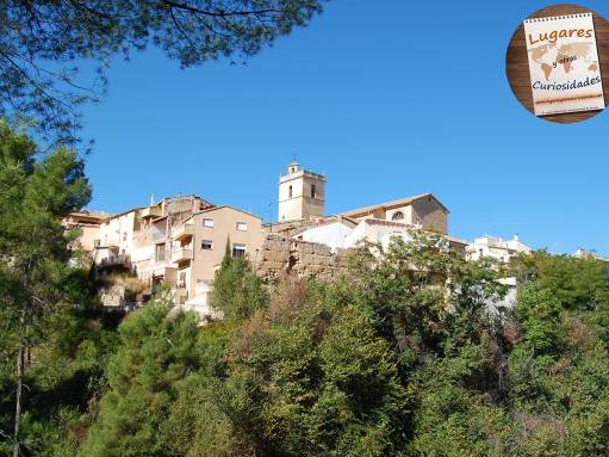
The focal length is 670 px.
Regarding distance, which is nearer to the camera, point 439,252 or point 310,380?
point 310,380

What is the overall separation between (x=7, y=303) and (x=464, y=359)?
10004 mm

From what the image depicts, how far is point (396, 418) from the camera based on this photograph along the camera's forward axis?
47.7 feet

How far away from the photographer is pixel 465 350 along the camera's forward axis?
16.0 metres

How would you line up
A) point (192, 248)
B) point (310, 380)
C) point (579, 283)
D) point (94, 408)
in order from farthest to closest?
1. point (192, 248)
2. point (579, 283)
3. point (94, 408)
4. point (310, 380)

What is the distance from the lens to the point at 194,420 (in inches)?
528

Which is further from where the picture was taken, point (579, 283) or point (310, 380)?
point (579, 283)

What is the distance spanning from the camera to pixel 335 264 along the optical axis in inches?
768

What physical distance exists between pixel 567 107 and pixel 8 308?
978 centimetres

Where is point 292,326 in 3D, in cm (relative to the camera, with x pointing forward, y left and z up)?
(1426, 25, -209)

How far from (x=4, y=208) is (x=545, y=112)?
26.9 ft

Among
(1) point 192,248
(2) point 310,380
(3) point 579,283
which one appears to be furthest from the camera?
(1) point 192,248

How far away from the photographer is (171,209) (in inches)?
1453

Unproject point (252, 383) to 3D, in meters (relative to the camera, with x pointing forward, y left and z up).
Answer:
(13.17, 1.04, -3.06)

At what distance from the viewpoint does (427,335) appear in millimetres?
16507

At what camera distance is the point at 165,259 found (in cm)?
3267

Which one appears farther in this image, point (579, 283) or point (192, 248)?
point (192, 248)

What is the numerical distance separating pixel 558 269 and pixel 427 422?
523 inches

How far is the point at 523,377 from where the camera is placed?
1686cm

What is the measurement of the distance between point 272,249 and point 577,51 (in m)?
16.1

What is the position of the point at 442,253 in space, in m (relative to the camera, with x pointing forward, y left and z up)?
(17.20, -3.56, -0.65)

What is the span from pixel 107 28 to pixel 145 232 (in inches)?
1231

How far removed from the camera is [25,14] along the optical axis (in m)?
5.75
